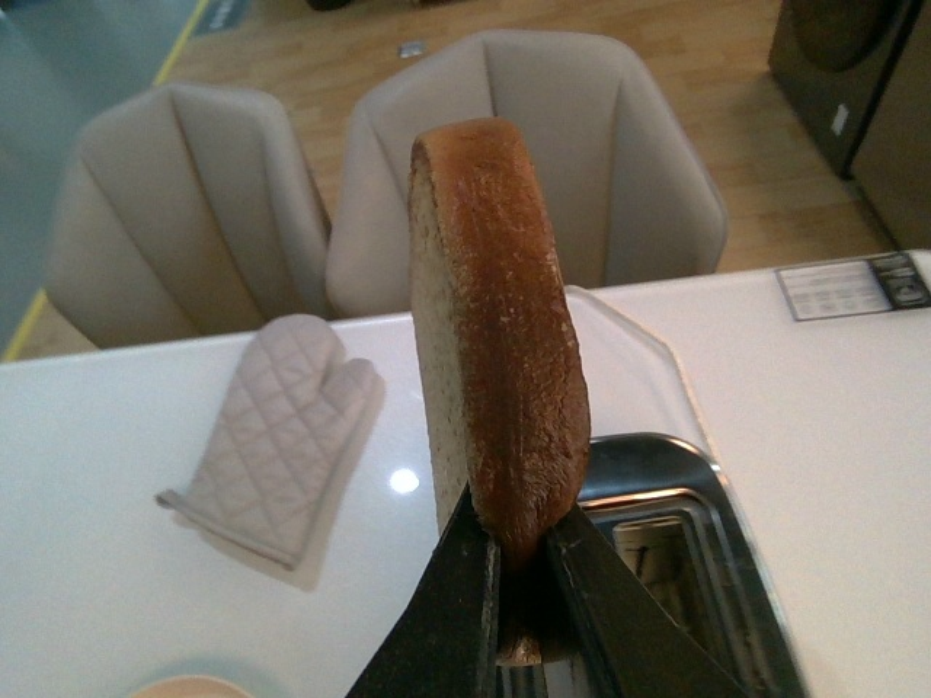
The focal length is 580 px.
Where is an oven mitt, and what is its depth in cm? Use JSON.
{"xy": [277, 435], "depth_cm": 58.9}
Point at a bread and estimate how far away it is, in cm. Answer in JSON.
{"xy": [504, 320], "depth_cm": 8.4}
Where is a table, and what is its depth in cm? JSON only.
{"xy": [815, 409], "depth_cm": 53.2}
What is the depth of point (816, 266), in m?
0.618
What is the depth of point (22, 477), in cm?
65.6
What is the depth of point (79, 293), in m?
0.851
